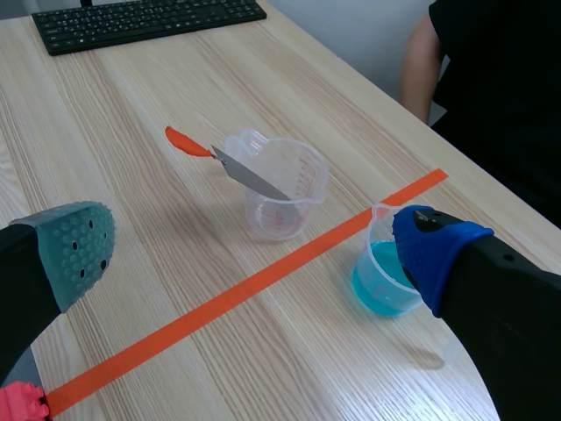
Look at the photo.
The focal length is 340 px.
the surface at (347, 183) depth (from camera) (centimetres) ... 47.4
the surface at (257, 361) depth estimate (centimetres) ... 32.4
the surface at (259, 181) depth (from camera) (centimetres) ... 34.6
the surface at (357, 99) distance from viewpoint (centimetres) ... 59.1
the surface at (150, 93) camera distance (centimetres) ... 53.3
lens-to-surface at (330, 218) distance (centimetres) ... 43.4
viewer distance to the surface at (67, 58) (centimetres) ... 55.9
